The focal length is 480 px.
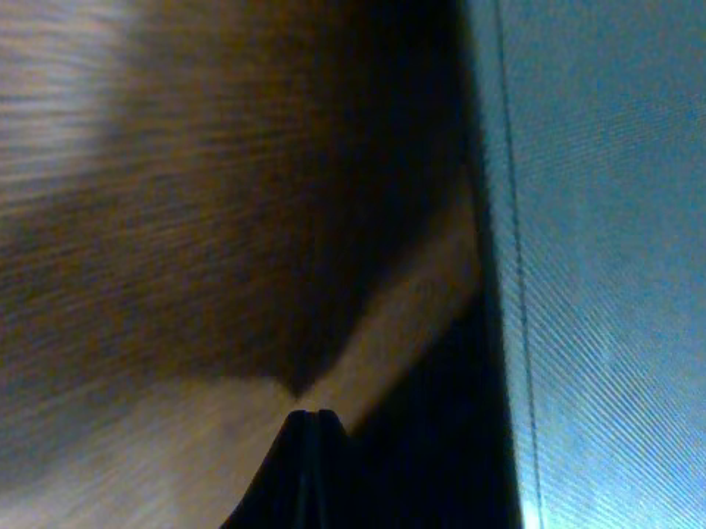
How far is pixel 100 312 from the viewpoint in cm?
6.0

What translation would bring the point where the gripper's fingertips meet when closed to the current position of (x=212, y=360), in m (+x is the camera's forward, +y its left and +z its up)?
(-0.016, 0.015, 0.018)

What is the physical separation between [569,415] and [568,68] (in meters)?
0.05

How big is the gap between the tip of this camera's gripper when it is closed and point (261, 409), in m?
0.01

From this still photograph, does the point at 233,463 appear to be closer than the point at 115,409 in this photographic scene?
No

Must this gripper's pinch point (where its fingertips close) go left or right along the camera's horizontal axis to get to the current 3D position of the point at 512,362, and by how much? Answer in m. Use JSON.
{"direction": "right", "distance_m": 0.029}

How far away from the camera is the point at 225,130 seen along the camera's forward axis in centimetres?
6.0

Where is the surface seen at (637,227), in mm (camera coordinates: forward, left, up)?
(84, -48, 6)

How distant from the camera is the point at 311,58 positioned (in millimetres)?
64

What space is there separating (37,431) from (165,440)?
0.076 ft

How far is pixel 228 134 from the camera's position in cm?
6.0

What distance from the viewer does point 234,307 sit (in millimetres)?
77

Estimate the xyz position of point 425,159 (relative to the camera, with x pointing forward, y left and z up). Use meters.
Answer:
(0.095, -0.014, 0.021)

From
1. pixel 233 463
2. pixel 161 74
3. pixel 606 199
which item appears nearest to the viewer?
pixel 161 74

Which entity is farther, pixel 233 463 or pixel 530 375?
pixel 233 463

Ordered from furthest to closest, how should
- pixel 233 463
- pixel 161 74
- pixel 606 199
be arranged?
pixel 233 463
pixel 606 199
pixel 161 74

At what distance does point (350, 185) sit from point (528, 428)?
46 mm

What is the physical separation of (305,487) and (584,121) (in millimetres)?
64

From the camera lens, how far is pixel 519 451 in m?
0.07

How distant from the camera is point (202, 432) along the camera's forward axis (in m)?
0.09

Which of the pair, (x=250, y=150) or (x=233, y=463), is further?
(x=233, y=463)

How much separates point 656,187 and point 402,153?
0.146 ft

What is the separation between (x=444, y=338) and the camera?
0.465 feet

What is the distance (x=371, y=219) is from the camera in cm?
9.2

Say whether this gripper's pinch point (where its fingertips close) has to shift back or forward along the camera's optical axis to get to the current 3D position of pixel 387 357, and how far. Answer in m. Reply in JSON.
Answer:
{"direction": "forward", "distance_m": 0.029}

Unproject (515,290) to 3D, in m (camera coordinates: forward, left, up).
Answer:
(0.062, -0.020, -0.003)
